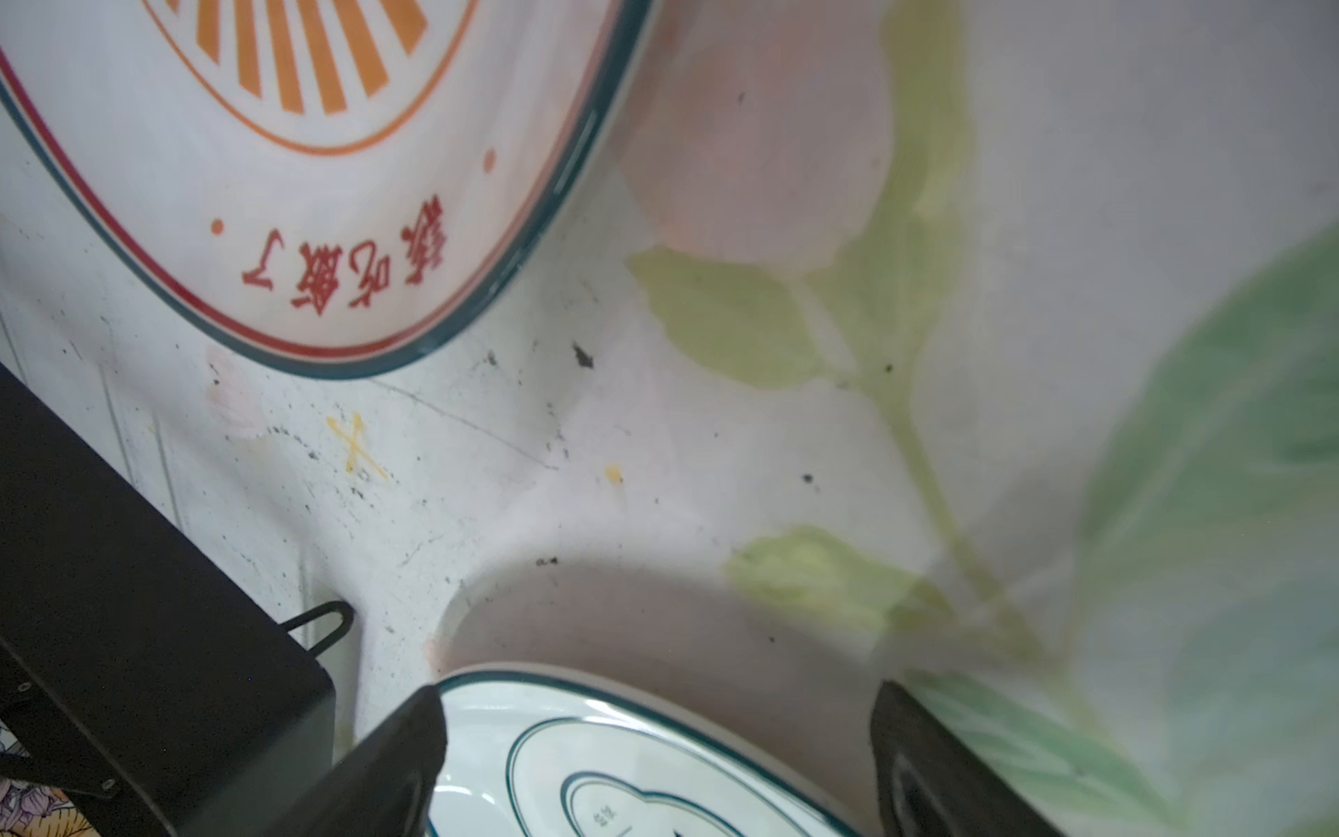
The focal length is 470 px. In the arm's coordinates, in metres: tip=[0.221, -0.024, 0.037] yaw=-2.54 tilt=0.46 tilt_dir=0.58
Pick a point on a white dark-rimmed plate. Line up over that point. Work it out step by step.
White dark-rimmed plate: pixel (574, 757)
Spot straight below the gripper: (698, 616)
Offset right in the picture ≈ -0.033 m
Offset up in the picture ≈ -0.056 m
Picture right, in the arm's axes = (cos(yaw), sin(yaw)) = (cos(-2.54), sin(-2.54)) = (-0.824, -0.566)
Picture up, in the arm's axes = (-sin(yaw), cos(yaw)) = (0.566, -0.824)
Move = offset right × picture right + offset up × picture up = -0.033 × (-0.824, -0.566) + (-0.056) × (0.566, -0.824) = (-0.005, 0.065) m
New position = tip + move = (0.221, -0.024) + (-0.005, 0.065) = (0.216, 0.041) m
Length of the move = √((-0.005)² + 0.065²) = 0.065 m
Lined up to begin with (within 0.02 m)? 0.065 ≥ 0.02, so no
